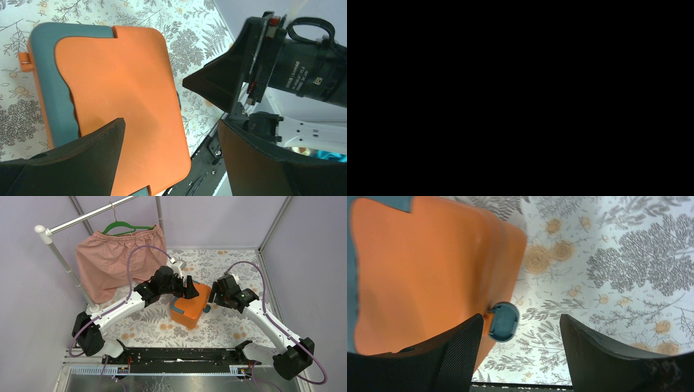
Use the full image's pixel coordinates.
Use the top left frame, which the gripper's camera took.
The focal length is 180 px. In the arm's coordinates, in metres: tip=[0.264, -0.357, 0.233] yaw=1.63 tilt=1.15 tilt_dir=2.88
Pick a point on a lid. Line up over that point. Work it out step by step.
Lid: at (171, 137)
Going straight down, the gripper lands at: (137, 123)
Offset right in the image ≈ 0.048 m
Offset up in the image ≈ -0.015 m
Image right, in the arm's axes = (cos(yaw), sin(yaw)) = (cos(1.63), sin(1.63)) = (-0.059, 0.998)
Image up, in the arm's axes = (-sin(yaw), cos(yaw)) = (-0.998, -0.059)
Move = offset right * image right + offset up * image up = 0.048 * (-0.059, 0.998) + (-0.015) * (-0.998, -0.059) = (0.012, 0.049) m
New position = tip + move = (0.264, -0.357) + (0.012, 0.049) = (0.276, -0.308) m
Distance to move = sqrt(0.012^2 + 0.049^2) = 0.050 m
Lined up to begin with (within 0.02 m)? 0.050 >= 0.02, so no
